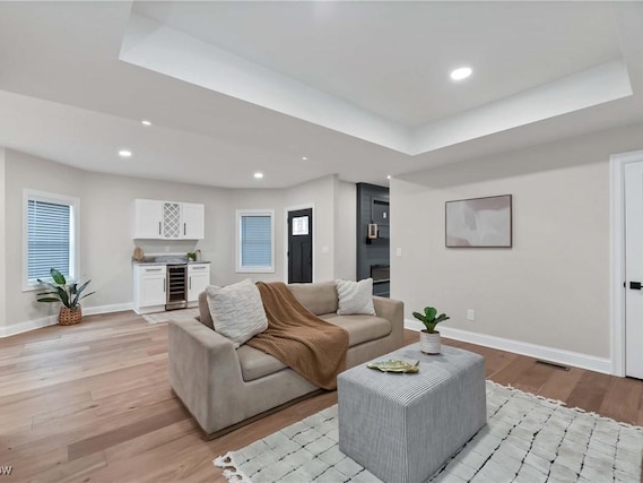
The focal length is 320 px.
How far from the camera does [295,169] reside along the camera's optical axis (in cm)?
532

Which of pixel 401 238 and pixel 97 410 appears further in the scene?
pixel 401 238

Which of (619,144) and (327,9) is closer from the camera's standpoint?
(327,9)

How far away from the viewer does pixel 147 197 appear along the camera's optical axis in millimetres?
6005

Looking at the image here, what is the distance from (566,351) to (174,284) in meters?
5.83

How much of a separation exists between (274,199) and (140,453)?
5.65 metres

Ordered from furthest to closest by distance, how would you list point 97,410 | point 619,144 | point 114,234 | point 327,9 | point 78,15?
point 114,234 → point 619,144 → point 97,410 → point 327,9 → point 78,15

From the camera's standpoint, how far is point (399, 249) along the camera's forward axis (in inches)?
188

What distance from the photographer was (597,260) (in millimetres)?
3151

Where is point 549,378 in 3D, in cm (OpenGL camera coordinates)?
(206, -124, -294)

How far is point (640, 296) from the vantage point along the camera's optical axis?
292 cm

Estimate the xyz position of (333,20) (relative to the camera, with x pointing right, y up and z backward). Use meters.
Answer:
(0.07, 1.34, -1.94)

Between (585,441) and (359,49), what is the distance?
9.51 feet

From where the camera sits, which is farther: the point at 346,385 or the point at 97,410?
the point at 97,410

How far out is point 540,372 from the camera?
10.1ft

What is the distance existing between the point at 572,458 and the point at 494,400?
0.64m

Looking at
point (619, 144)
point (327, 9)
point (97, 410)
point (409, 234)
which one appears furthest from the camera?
point (409, 234)

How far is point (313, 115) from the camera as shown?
2786mm

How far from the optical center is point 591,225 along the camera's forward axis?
317cm

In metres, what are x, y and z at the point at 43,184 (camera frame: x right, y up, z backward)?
(-4.15, 0.84, -4.59)

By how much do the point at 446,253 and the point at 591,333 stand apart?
1607mm

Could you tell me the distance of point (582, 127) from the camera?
3.03m

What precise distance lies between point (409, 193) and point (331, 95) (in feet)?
7.27
